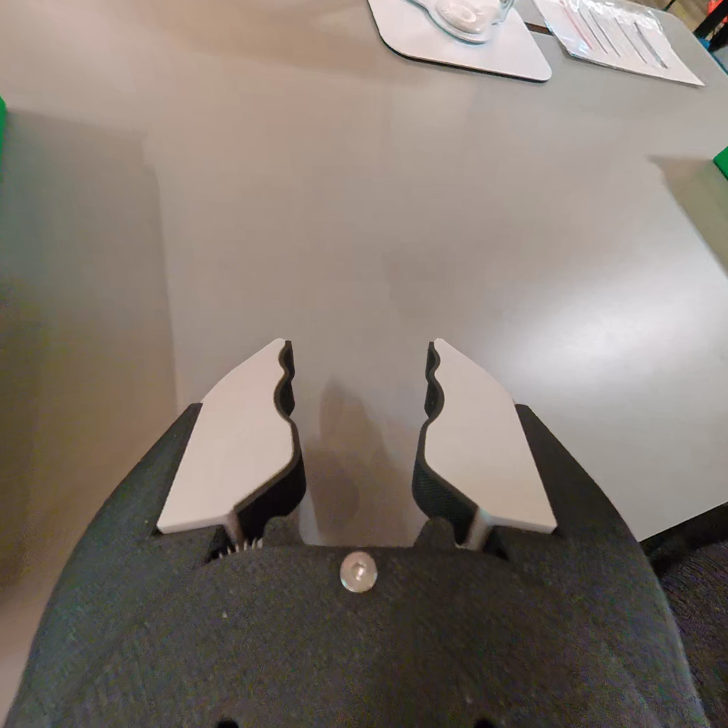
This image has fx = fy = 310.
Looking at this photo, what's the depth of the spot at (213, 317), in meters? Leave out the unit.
0.178
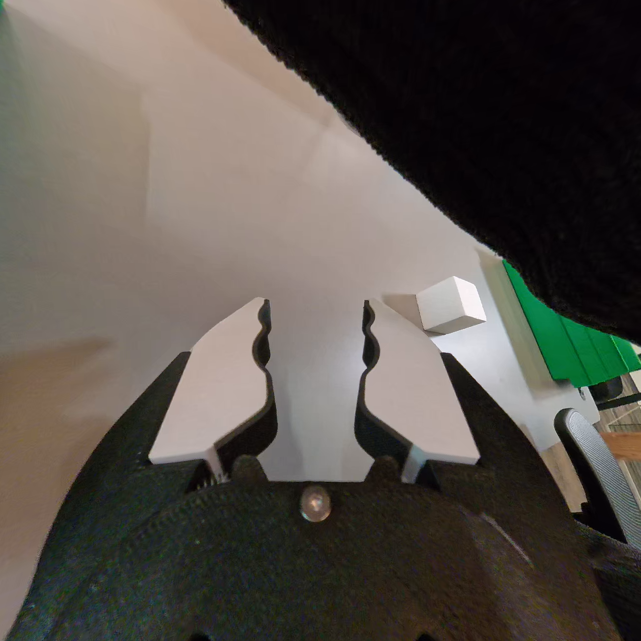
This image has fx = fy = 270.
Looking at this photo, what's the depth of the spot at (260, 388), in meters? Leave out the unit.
0.078
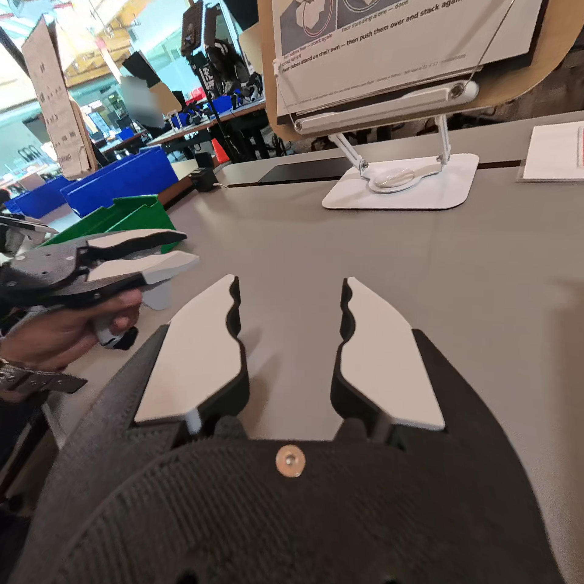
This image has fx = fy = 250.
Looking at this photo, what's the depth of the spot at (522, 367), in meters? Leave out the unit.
0.187
